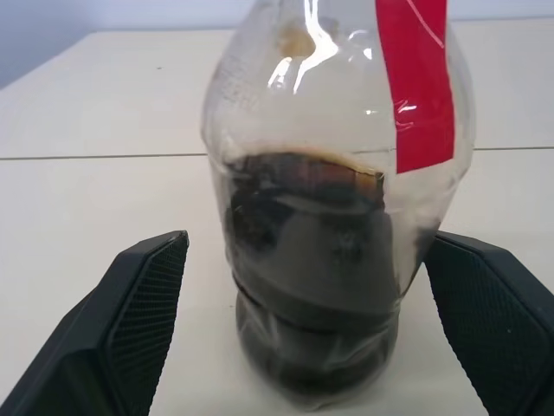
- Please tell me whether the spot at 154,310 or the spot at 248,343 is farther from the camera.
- the spot at 248,343
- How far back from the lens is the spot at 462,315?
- approximately 0.078 m
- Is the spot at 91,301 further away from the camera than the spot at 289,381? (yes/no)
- no
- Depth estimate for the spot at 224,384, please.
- approximately 0.120 m
